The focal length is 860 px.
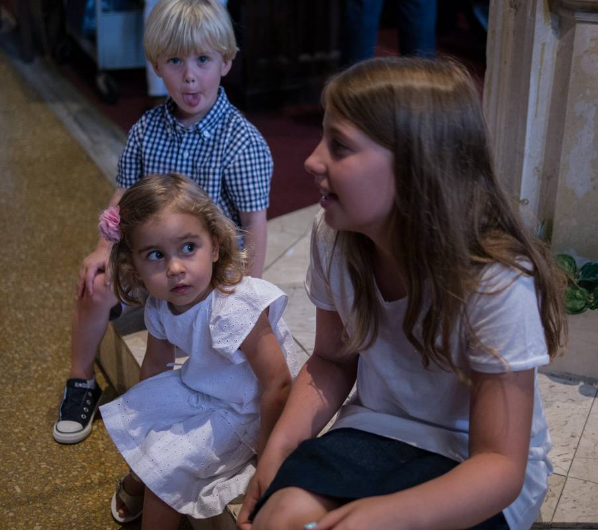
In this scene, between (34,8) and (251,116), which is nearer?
(251,116)

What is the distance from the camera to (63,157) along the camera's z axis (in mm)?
3826

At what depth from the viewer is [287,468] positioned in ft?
4.14

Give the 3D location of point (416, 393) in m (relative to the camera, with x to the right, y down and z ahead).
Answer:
(0.18, 0.20, 1.33)

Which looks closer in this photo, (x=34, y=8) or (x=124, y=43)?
(x=124, y=43)

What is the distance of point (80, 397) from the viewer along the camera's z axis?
2094mm

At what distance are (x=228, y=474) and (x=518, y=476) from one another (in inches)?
24.5

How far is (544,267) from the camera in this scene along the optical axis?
4.00 feet

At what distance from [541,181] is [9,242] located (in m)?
1.92

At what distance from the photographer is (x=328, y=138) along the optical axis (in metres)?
1.21

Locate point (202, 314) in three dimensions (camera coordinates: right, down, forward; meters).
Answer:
(-0.18, 0.09, 1.63)

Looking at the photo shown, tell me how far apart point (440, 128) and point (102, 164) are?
9.07ft

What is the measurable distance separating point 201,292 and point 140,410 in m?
0.27

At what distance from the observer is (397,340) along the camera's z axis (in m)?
1.33

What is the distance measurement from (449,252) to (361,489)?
35 cm

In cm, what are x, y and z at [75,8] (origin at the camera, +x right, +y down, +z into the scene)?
(-117, -134, 451)

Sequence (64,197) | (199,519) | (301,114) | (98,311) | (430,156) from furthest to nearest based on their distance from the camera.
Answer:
(301,114), (64,197), (98,311), (199,519), (430,156)

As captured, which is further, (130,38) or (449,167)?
(130,38)

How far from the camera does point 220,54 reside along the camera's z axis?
2066 mm

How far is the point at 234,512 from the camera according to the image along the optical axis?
1547mm

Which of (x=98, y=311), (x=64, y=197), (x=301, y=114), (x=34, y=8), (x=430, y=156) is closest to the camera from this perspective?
(x=430, y=156)

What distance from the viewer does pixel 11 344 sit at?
8.00ft

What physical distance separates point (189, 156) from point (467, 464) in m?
1.15
